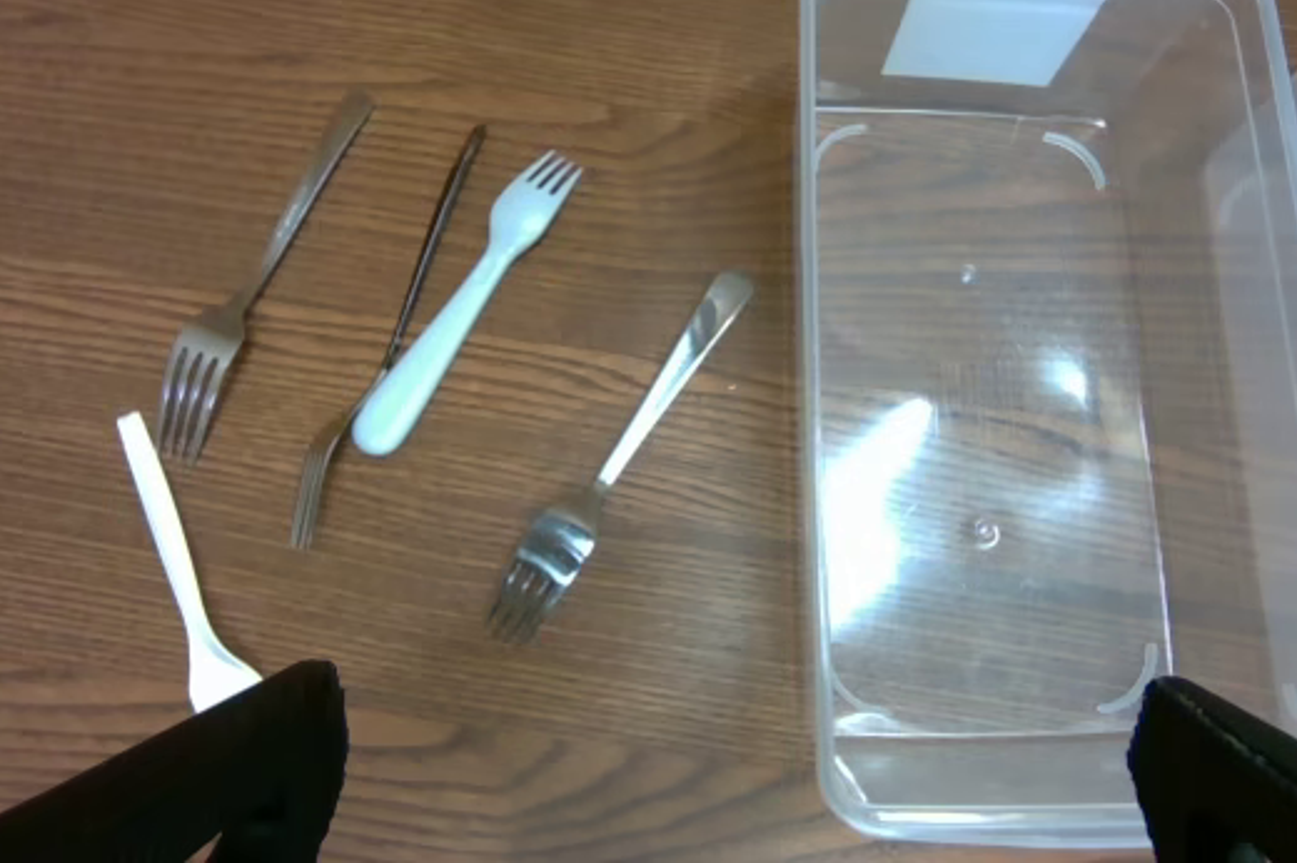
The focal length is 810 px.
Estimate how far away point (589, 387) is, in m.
0.354
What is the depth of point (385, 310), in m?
0.355
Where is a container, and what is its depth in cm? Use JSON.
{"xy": [1086, 535], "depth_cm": 35.8}
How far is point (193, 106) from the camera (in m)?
0.369
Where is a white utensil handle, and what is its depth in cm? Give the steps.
Location: (400, 397)
Endpoints: (365, 449), (498, 250)
Span in the image = √((498 − 365)² + (449 − 250)²) = 239 px
Physical span ≈ 10.3 cm
Distance from the camera = focal length × physical span / span in the image = 810 × 10.3 / 239 = 34.9 cm
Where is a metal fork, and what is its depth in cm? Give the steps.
Location: (559, 537)
Endpoints: (499, 638), (727, 271)
Span in the image = √((727 − 499)² + (638 − 271)²) = 432 px
Physical span ≈ 18.6 cm
Distance from the camera = focal length × physical span / span in the image = 810 × 18.6 / 432 = 34.9 cm
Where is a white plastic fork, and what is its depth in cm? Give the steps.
Location: (527, 205)
Endpoints: (364, 451), (560, 157)
Span in the image = √((560 − 364)² + (451 − 157)²) = 353 px
Physical span ≈ 15.9 cm
Distance from the camera = focal length × physical span / span in the image = 810 × 15.9 / 353 = 36.5 cm
